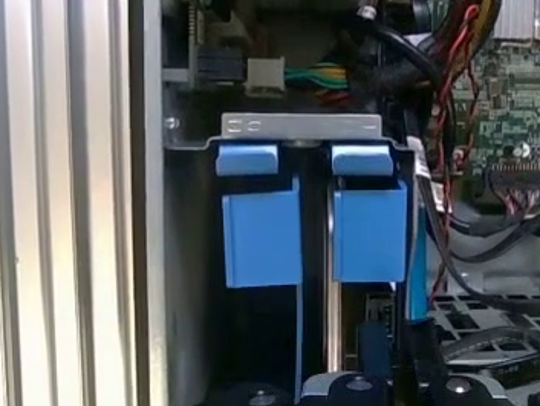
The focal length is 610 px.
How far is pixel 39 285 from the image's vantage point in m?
0.334

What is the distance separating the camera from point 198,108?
0.181m

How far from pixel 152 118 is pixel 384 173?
63 millimetres

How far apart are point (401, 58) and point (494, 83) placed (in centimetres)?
7.5

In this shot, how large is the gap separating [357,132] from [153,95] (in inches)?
2.15

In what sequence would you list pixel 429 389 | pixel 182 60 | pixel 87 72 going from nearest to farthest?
pixel 429 389, pixel 182 60, pixel 87 72

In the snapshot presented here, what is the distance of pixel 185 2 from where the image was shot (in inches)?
7.08

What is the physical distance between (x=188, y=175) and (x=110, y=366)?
7.86 inches

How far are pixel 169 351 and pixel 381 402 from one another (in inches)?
3.26

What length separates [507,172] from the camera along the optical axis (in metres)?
0.296

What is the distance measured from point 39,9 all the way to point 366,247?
0.766 ft

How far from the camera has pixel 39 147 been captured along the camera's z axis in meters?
0.325

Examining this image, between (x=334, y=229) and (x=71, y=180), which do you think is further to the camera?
(x=71, y=180)

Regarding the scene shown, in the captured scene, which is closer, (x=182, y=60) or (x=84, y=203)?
(x=182, y=60)

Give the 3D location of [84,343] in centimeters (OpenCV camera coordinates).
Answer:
(-9.6, 7.4, 33.8)

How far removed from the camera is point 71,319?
1.102ft

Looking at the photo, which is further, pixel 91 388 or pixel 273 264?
pixel 91 388

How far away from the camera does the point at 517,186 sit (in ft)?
0.972

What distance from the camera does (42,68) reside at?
0.320 metres

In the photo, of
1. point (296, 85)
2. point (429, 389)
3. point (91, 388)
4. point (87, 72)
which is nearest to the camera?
point (429, 389)

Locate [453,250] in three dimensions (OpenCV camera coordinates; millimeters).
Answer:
(97, 25, 313)

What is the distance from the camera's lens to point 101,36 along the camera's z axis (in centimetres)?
31.8

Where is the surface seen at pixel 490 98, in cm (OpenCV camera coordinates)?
(11.1, -5.2, 29.3)
